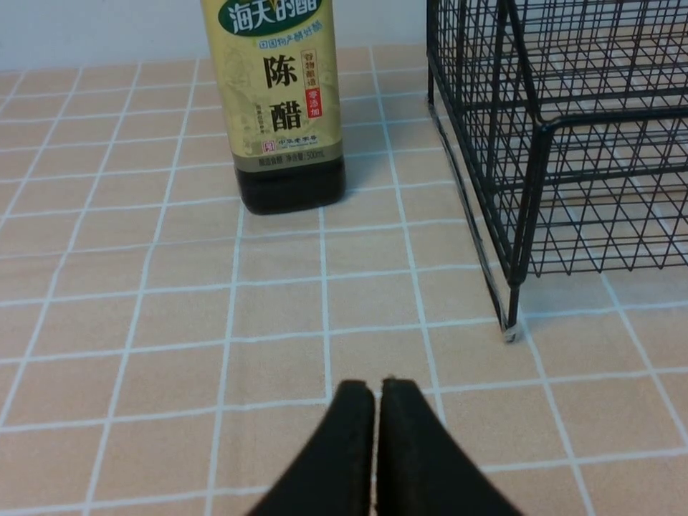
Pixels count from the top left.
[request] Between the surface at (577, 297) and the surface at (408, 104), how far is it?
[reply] 22 cm.
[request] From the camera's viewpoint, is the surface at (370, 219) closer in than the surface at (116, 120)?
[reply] Yes.
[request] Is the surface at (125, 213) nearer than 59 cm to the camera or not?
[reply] Yes.
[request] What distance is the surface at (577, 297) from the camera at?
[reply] 32 cm.
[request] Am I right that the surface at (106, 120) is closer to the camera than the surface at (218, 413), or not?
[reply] No.
